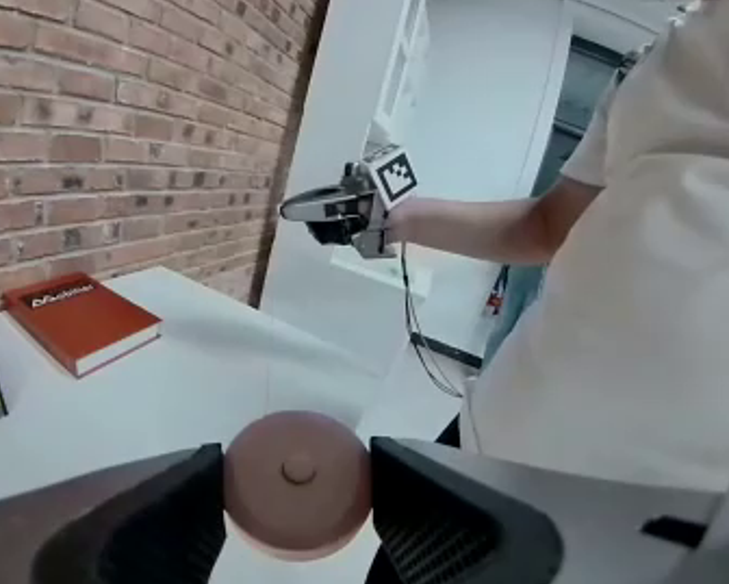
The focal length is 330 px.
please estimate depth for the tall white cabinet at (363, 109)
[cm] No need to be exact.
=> 101
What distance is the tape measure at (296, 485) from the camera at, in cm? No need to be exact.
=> 9
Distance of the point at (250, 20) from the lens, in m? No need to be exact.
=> 0.70
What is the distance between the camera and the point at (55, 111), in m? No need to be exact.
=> 0.34
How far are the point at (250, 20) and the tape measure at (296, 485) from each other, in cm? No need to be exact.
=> 104
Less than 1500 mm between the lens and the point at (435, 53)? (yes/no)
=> no
